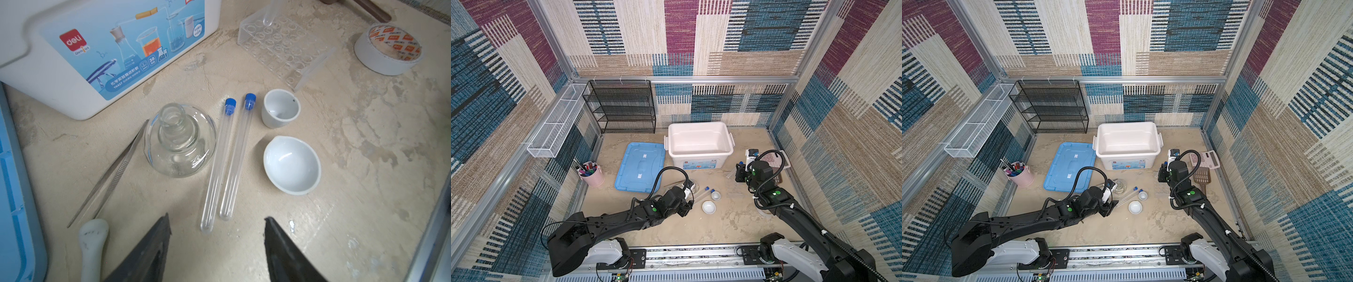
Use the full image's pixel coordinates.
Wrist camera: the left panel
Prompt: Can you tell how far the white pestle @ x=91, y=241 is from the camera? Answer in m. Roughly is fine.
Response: 0.15 m.

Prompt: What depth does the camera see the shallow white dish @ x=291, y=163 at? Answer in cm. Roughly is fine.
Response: 20 cm.

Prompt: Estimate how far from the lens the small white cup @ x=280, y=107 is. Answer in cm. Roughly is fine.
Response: 22 cm.

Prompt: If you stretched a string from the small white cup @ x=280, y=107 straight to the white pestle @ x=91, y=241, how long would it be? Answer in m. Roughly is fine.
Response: 0.26 m.

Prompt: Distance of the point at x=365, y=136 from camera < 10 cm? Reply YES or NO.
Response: NO.

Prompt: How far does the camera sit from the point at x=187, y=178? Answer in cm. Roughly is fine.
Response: 20 cm.

